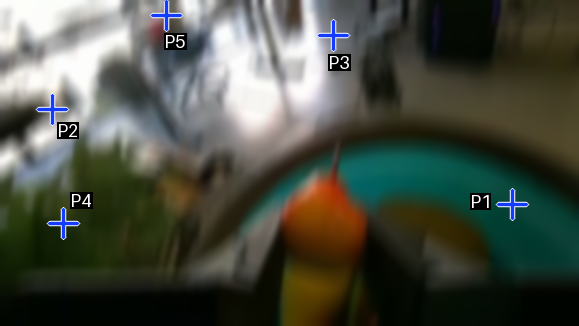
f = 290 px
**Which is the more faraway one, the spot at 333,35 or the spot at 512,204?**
Between the spot at 333,35 and the spot at 512,204, the one lying at greater depth is the spot at 333,35.

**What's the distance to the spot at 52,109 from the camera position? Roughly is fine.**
The camera is separated from the spot at 52,109 by 286 centimeters.

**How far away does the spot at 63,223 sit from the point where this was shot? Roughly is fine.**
The photo places the spot at 63,223 at a depth of 22 centimeters.

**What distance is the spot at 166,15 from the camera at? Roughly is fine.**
From the lens, the spot at 166,15 is about 196 centimeters away.

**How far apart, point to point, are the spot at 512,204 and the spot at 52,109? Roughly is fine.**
Measured point to point, the spot at 512,204 and the spot at 52,109 are 374 centimeters apart.

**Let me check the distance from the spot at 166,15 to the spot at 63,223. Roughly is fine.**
The distance of the spot at 166,15 from the spot at 63,223 is about 215 centimeters.

